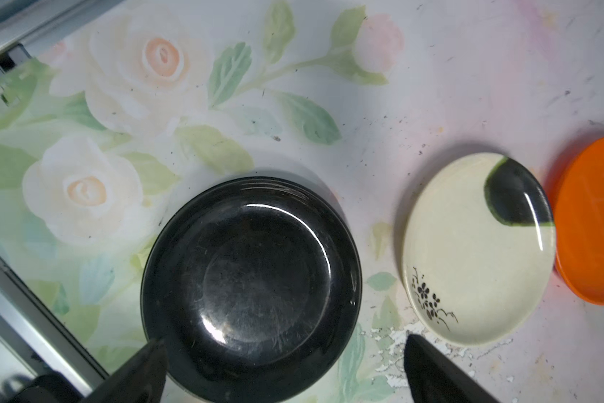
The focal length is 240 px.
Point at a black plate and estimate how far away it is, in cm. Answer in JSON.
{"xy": [251, 281], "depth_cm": 18.2}
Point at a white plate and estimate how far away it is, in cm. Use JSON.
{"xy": [480, 234], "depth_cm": 22.0}
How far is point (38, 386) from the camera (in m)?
0.153
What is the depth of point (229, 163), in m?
0.175
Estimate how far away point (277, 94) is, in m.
0.179
